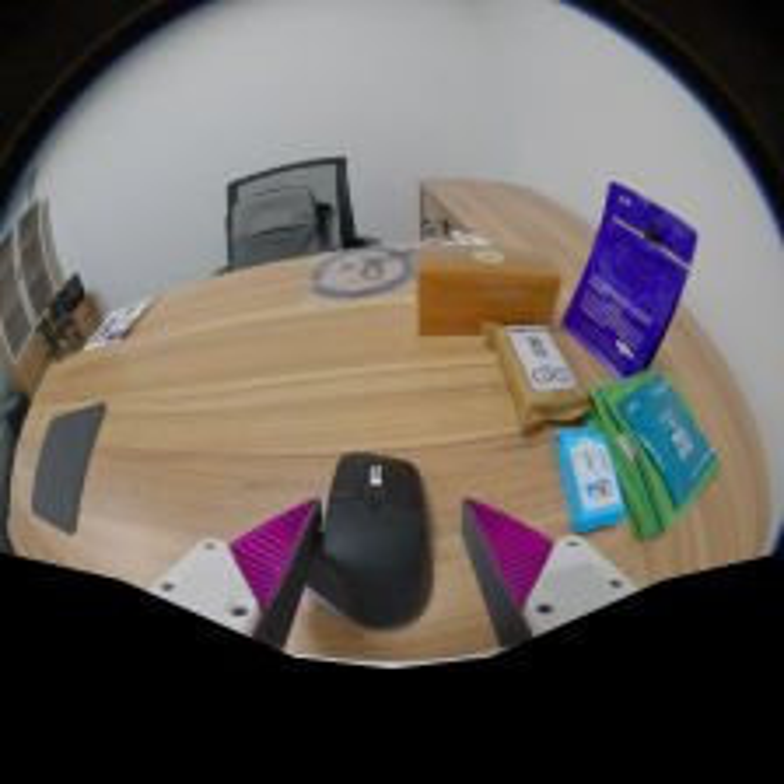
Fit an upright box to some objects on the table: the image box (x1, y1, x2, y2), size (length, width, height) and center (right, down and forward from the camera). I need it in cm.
1. black computer mouse: [308, 452, 430, 630], [11.1, 6.8, 5.0], [-0.7, 8.9, 16.6] cm
2. blue wet wipes pack: [556, 427, 626, 532], [8.4, 4.7, 2.3], [15.0, 6.7, 19.4] cm
3. brown paper package: [480, 322, 592, 434], [11.4, 7.0, 3.3], [13.0, -1.7, 26.1] cm

